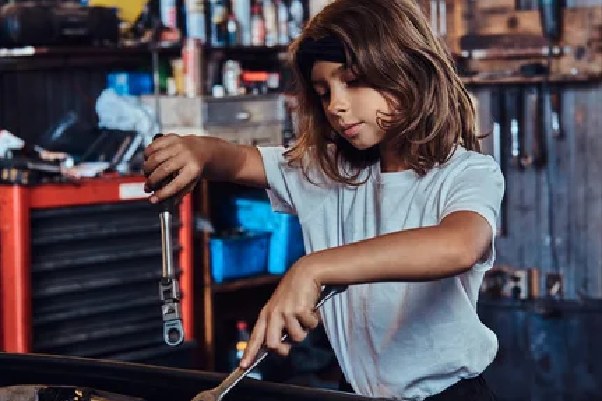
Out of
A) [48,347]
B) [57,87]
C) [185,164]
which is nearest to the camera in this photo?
[185,164]

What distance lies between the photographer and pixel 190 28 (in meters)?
4.98

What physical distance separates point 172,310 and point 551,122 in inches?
139

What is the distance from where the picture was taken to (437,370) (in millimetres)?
1873

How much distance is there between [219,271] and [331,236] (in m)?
2.65

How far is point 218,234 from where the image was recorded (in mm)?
4813

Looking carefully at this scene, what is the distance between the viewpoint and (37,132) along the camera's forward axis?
15.4 ft

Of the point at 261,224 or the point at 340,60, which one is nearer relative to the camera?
the point at 340,60

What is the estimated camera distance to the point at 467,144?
80.2 inches

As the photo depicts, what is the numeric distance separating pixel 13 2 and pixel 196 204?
1.08 metres

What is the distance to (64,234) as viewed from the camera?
401 centimetres

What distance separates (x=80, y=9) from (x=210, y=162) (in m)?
2.64

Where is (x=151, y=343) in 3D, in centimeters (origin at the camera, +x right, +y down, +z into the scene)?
(-57, 54, 432)

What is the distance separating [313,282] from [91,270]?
2.82 metres

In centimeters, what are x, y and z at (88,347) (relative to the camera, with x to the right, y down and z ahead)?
(-77, 53, 411)

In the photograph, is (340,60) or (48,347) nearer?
(340,60)

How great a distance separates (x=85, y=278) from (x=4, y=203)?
422 mm

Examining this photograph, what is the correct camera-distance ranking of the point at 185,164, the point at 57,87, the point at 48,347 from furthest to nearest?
the point at 57,87 → the point at 48,347 → the point at 185,164

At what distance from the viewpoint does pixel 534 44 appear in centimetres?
476

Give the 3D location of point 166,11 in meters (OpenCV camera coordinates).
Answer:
(-0.59, -0.82, 4.97)

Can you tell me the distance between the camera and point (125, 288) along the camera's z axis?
13.8 feet

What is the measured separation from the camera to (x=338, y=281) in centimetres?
144

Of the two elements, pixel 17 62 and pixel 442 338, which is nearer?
pixel 442 338
